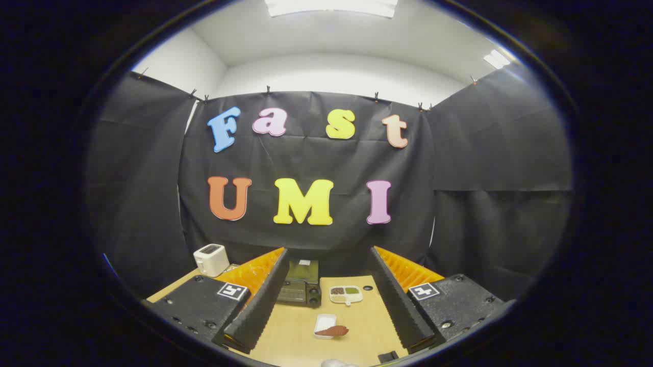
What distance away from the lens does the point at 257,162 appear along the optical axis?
3.067 feet

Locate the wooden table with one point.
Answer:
[291,336]

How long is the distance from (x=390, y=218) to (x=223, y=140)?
4.165 feet

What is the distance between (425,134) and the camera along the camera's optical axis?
1.02m

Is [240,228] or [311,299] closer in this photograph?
[311,299]

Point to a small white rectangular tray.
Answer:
[324,324]

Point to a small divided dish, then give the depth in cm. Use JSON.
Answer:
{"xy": [346, 293], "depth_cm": 65.4}

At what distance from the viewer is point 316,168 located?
0.99m

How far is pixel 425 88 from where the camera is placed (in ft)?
3.38

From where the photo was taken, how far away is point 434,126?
3.097 feet

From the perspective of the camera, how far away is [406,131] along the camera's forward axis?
1032 millimetres

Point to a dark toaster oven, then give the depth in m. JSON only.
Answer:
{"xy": [301, 285], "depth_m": 0.503}

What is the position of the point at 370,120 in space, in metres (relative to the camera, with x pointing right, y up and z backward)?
(0.270, 0.526, -1.032)

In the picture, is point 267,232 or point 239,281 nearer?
point 239,281

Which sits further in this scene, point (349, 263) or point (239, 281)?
point (349, 263)

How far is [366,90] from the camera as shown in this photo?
1.02 m

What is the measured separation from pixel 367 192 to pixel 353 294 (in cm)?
68.7

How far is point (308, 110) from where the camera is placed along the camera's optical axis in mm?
977

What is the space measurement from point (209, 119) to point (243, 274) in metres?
1.37

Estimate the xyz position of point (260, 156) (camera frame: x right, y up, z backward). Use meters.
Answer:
(-0.437, 0.214, -0.943)

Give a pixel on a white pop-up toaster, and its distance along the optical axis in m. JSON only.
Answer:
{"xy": [211, 259], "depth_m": 0.593}

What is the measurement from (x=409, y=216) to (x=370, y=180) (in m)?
0.39
